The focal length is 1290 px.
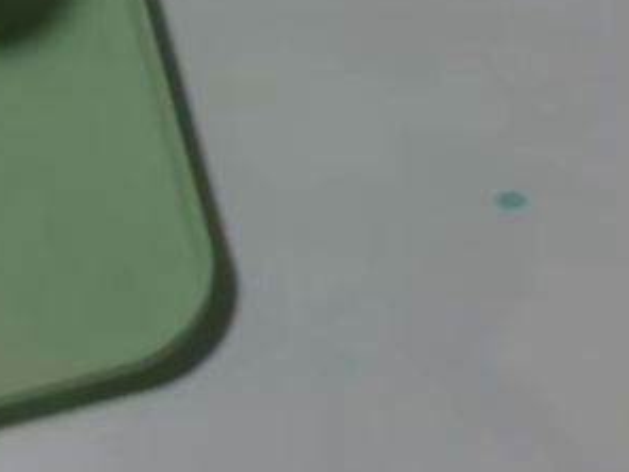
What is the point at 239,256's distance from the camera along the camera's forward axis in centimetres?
40.8

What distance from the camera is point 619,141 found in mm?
426

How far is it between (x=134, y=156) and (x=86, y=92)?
33 mm

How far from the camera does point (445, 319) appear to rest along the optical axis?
0.40 m

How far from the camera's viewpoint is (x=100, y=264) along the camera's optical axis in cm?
40.4

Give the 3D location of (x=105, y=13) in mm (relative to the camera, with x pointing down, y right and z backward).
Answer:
(-80, -75, -456)

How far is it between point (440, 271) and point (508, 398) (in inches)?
1.76

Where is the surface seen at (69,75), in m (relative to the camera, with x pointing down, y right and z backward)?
(-0.056, -0.085, -0.442)

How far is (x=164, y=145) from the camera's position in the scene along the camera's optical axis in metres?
0.43

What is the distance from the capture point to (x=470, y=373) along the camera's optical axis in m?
0.39

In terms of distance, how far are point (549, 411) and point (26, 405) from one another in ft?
0.50

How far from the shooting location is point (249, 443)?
377mm

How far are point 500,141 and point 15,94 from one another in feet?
0.54

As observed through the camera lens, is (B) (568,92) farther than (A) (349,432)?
Yes

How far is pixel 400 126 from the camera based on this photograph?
1.414 feet

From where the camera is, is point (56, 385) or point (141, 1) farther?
point (141, 1)

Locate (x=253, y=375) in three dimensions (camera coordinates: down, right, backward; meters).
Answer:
(0.041, -0.018, -0.387)

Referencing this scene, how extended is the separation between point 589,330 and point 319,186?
0.09 meters

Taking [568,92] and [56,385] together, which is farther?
[568,92]

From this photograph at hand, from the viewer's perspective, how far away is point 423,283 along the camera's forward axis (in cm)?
40.1

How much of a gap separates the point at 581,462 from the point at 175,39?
0.20m
